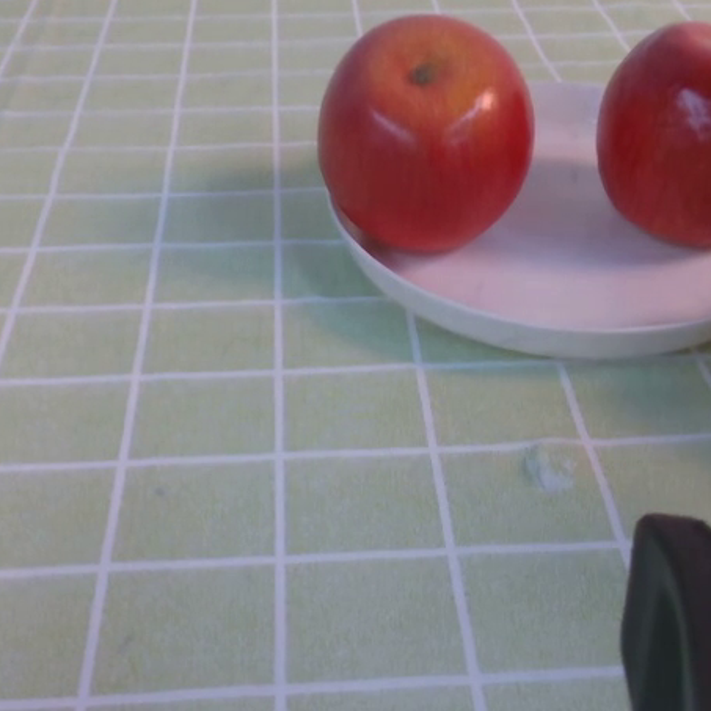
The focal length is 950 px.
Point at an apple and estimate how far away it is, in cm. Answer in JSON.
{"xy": [424, 140], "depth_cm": 31.7}
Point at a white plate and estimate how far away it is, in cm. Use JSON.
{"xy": [561, 281], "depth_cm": 35.6}
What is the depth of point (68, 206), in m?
0.403
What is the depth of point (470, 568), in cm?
26.1
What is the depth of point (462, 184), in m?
0.327
